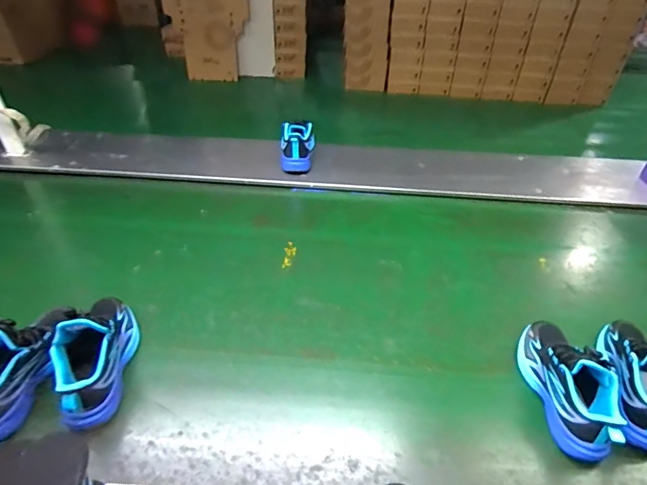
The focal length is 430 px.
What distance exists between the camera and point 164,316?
2.874 ft

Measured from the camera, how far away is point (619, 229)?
1.15 m

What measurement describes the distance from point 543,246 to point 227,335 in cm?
77.7

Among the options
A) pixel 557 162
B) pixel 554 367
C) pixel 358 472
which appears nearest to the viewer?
pixel 358 472

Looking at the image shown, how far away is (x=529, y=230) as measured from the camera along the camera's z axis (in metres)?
1.11

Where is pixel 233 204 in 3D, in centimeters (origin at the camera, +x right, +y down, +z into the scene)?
(-23.7, -10.1, 114.3)

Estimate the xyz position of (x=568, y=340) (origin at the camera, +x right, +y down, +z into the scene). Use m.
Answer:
(0.468, 0.187, 0.831)

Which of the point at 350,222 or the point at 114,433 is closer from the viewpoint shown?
the point at 114,433

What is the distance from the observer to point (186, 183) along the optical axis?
118.1 centimetres

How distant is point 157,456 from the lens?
66.0 cm

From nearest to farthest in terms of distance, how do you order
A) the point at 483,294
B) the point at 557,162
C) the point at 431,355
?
the point at 431,355, the point at 483,294, the point at 557,162

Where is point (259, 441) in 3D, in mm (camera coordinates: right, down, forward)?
(-100, 313, 682)

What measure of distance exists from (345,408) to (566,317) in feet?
1.64

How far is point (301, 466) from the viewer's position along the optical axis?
65.8 centimetres

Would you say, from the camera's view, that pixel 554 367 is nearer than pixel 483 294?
Yes

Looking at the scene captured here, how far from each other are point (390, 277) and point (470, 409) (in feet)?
1.05

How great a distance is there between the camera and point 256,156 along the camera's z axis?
130.5 cm

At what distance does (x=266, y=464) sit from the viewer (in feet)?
2.15

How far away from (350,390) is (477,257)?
18.34 inches

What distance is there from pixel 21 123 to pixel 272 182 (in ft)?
2.26

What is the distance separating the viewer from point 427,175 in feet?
4.19

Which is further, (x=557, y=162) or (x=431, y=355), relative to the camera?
(x=557, y=162)

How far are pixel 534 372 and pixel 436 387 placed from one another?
0.566 ft
